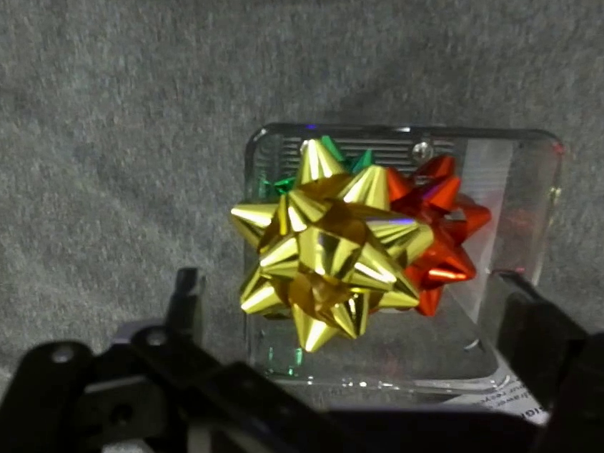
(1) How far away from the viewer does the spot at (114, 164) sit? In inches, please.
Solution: Its depth is about 10.1in.
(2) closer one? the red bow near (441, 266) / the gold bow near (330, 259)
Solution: The gold bow, by the look of it.
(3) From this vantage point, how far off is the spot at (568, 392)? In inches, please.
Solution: I'd say 3.8in.
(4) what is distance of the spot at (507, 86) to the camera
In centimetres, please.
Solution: Roughly 24.3cm from the viewpoint.
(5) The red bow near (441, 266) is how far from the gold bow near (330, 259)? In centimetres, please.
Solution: Estimated: 5.6cm.
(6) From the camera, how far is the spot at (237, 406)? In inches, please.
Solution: The camera is 3.4in from the spot at (237, 406).
